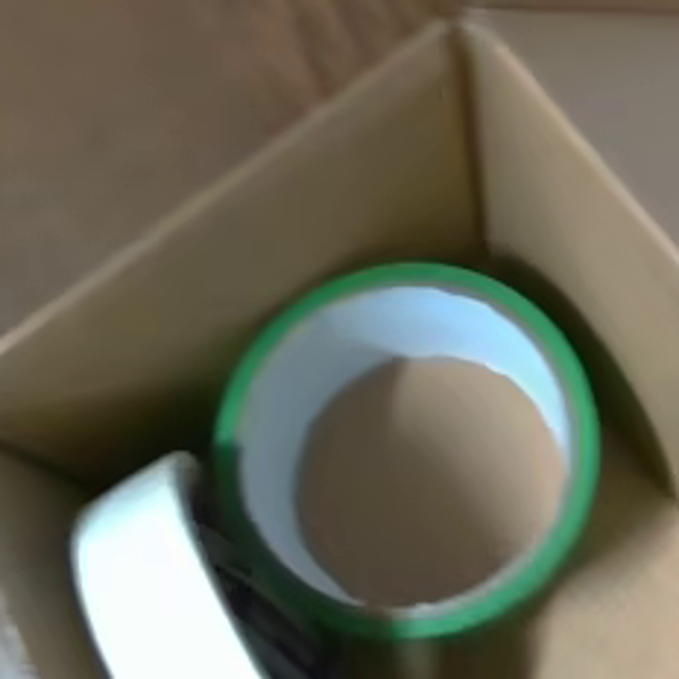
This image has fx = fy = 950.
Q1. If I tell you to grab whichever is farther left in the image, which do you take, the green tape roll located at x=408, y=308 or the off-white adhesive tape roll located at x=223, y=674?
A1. The off-white adhesive tape roll

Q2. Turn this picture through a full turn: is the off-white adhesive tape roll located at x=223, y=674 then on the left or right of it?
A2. Left

